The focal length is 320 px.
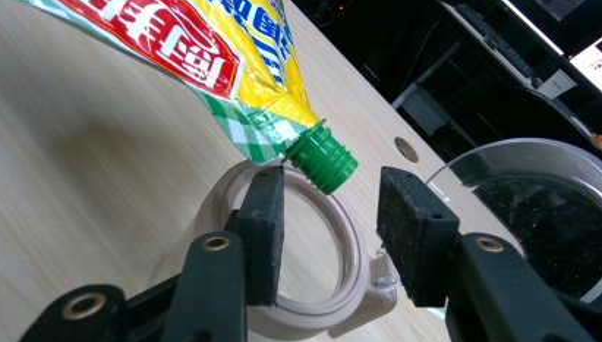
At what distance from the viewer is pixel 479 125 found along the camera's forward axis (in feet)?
3.54

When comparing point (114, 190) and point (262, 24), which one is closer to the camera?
point (262, 24)

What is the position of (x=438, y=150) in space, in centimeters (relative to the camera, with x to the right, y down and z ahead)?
(52.7, -7.9, 121.2)

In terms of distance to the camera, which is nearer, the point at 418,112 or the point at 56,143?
the point at 56,143

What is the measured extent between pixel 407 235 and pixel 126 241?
0.17m

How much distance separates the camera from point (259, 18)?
0.11 meters

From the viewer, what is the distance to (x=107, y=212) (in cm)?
18.9

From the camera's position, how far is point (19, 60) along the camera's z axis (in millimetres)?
216

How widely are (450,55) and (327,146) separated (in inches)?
63.69

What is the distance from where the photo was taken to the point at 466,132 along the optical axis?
1137 mm

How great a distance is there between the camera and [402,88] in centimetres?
183.6

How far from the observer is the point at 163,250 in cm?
19.4

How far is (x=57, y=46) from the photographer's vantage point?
240 millimetres

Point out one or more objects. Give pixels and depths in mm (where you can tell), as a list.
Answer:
- green screw cap (322,157): 104 mm
- pale ring-shaped holder (317,282)
- clear round dish (535,209)

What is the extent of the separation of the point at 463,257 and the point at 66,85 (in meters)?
0.27

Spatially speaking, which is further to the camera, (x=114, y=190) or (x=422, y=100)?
(x=422, y=100)

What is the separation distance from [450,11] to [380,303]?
1.39m

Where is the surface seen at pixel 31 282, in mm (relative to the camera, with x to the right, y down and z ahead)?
(-128, 53, 151)
